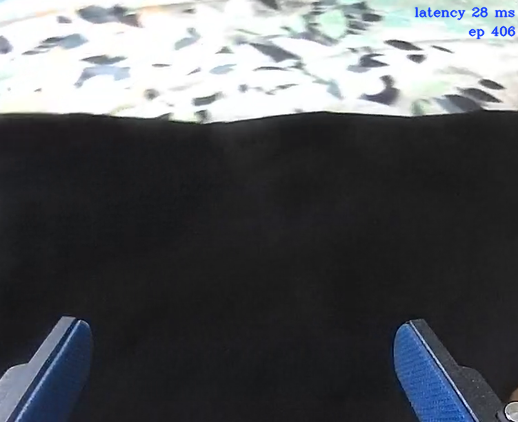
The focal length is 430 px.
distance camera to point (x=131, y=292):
17.2 centimetres
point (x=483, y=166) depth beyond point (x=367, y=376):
9.2 centimetres
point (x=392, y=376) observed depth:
17.1 centimetres
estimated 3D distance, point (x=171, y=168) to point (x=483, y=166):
20.4 centimetres
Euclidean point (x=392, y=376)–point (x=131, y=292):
11.9 centimetres
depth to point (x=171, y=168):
21.1 centimetres
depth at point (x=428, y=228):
22.0 centimetres
